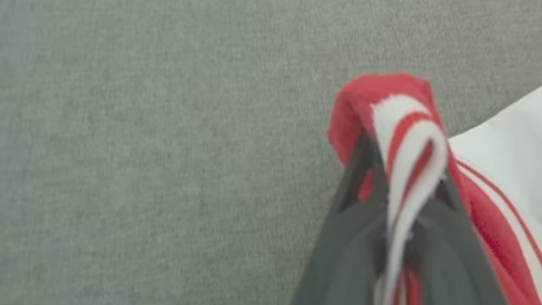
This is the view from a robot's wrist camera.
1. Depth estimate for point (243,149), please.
~18.0 cm.
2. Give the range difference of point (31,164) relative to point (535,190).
~4.0 cm.
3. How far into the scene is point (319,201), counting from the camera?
~16.8 cm.
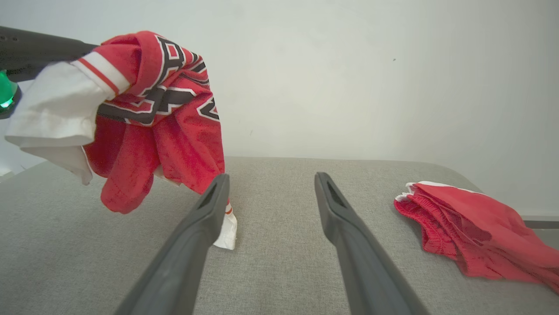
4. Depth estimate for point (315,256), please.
~25.8 cm.
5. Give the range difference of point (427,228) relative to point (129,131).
~6.7 cm.
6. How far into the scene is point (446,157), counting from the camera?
~63.1 cm.
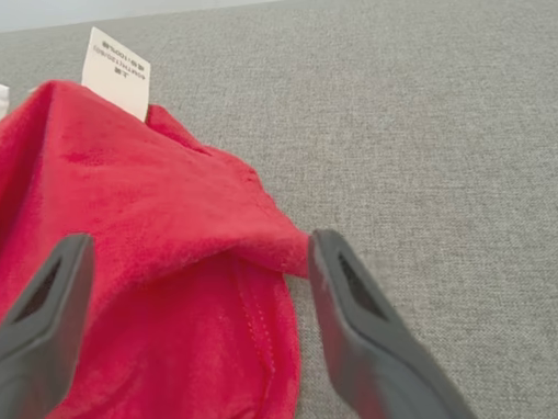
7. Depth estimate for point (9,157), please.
~15.3 cm.
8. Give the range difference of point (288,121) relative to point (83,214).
~11.2 cm.
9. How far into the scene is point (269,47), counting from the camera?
~33.5 cm.
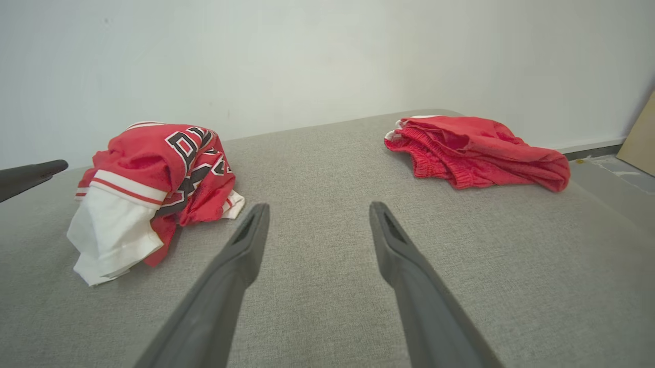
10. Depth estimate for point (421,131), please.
~31.3 cm.
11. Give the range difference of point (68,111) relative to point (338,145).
~19.5 cm.
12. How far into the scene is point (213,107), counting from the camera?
~62.4 cm.
